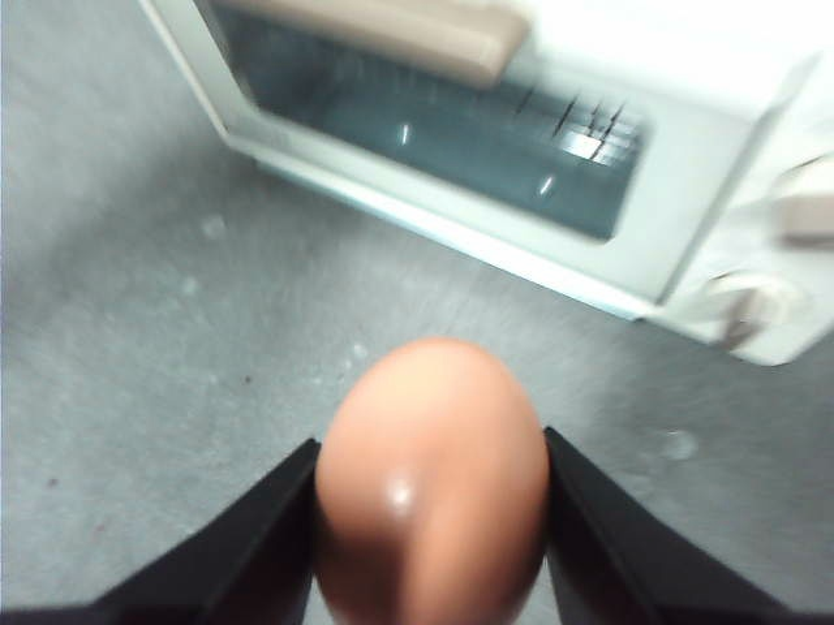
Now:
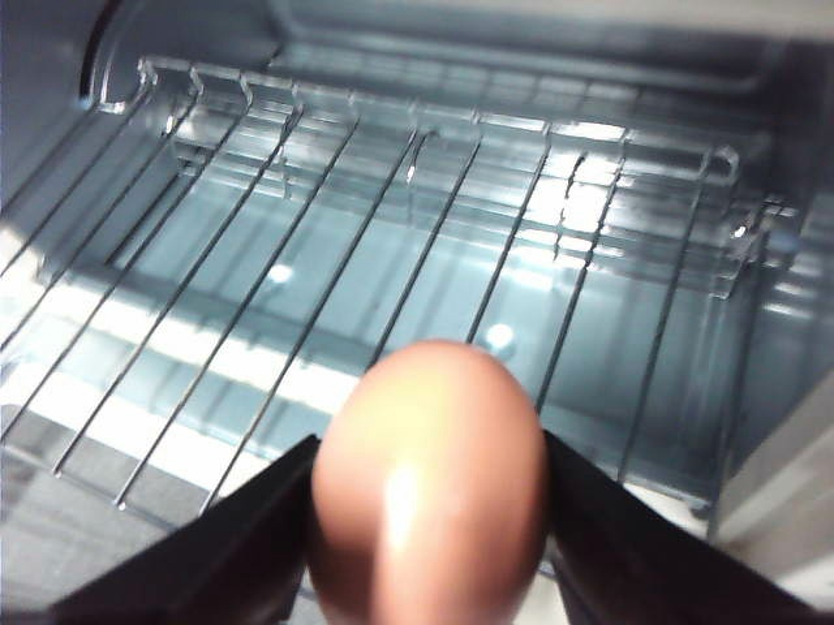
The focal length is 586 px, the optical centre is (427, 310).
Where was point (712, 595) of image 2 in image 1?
on the gripper
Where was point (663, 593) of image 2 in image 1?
on the gripper
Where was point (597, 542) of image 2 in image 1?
on the gripper
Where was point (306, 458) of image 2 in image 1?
on the gripper
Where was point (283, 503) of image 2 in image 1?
on the gripper
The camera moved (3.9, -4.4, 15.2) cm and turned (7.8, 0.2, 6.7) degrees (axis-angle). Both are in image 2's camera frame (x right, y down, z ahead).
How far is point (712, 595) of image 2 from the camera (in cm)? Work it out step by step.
In image 1: it moves with the camera, so can't triangulate
Depth by eye ≈ 6.7 cm
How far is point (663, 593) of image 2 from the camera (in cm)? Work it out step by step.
In image 1: it moves with the camera, so can't triangulate
Depth by eye ≈ 6.9 cm
